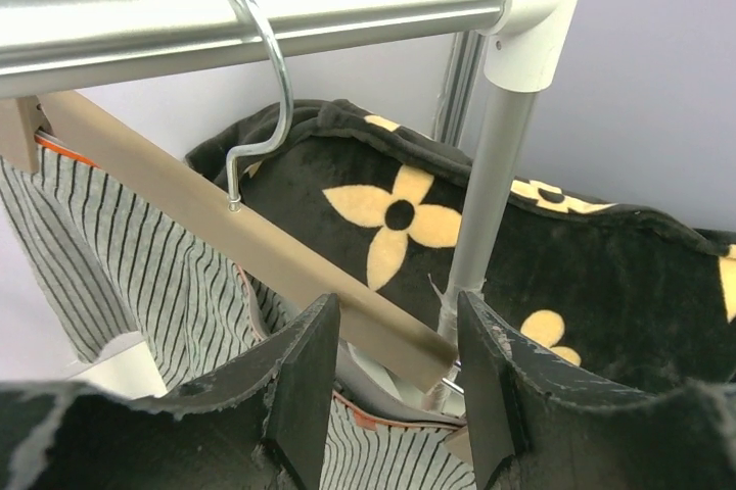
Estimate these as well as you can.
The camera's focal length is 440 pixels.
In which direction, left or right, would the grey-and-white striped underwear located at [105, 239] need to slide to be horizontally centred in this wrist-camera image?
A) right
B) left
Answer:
A)
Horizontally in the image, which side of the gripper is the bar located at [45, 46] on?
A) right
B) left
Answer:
B)
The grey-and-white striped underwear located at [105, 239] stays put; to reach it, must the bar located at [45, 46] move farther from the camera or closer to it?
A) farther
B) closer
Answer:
A)
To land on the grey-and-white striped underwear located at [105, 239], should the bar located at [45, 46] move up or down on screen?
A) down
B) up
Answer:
A)
